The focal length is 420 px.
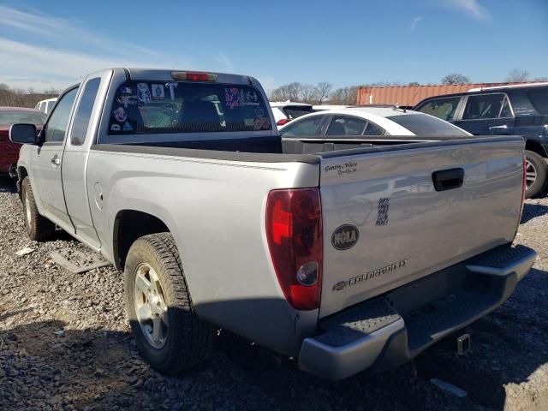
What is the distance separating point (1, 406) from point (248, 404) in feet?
4.51

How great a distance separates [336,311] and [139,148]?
1597mm

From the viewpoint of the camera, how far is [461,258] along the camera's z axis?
2.53m

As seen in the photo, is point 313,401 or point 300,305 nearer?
point 300,305

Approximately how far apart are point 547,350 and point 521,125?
5.64 metres

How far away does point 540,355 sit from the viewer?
2.92m

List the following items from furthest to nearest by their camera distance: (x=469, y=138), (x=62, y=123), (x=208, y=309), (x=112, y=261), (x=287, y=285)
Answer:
1. (x=62, y=123)
2. (x=112, y=261)
3. (x=469, y=138)
4. (x=208, y=309)
5. (x=287, y=285)

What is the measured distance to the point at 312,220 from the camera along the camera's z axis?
1731 mm

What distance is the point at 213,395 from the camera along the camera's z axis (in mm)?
2469

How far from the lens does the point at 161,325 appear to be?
2.64 m

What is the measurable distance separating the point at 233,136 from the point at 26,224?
336 cm

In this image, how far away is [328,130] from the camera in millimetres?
6660

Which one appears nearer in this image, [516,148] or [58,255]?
[516,148]

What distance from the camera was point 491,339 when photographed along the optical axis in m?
3.11

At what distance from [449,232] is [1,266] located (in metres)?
4.36

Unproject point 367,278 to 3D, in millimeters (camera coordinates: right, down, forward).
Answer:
(444, 346, 1987)

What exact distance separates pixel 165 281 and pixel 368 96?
23716 mm

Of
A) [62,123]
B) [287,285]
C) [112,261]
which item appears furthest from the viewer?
[62,123]

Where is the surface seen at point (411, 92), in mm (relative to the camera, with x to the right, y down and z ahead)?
(7204, -5947, 22016)

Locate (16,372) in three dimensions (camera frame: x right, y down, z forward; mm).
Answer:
(-1618, 1047, 2641)

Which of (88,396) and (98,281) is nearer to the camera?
(88,396)

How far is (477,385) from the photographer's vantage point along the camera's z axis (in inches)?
103

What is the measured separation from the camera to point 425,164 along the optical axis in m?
2.11
